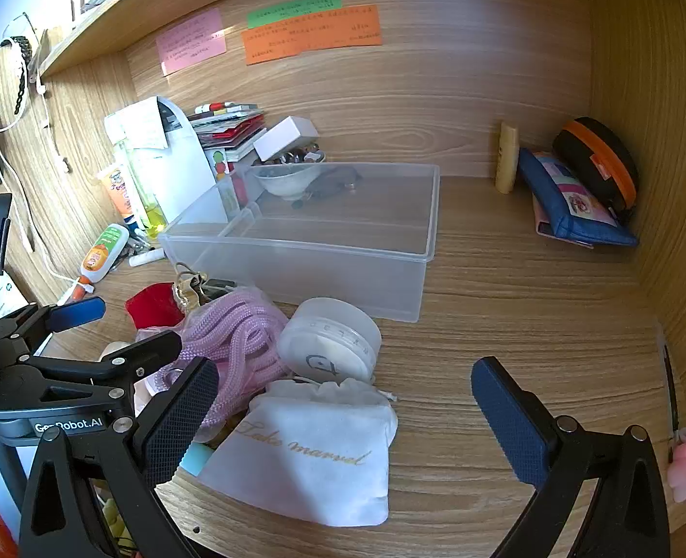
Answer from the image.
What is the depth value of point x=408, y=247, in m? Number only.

0.304

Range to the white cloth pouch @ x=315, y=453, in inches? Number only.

5.3

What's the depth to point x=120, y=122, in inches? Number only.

11.7

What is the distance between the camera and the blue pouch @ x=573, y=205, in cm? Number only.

23.7

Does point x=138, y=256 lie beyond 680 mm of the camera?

no

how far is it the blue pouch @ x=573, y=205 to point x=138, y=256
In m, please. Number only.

0.548

